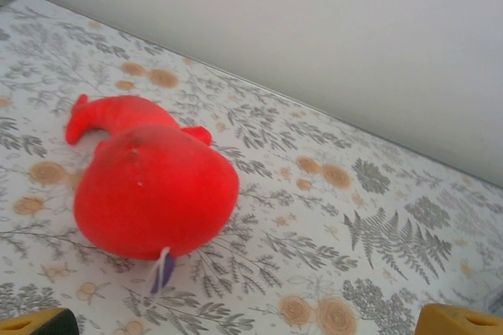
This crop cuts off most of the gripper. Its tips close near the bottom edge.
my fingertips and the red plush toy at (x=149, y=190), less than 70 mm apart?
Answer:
No.
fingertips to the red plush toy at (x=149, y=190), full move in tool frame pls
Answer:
Left 63 mm, then down 27 mm, then forward 142 mm.
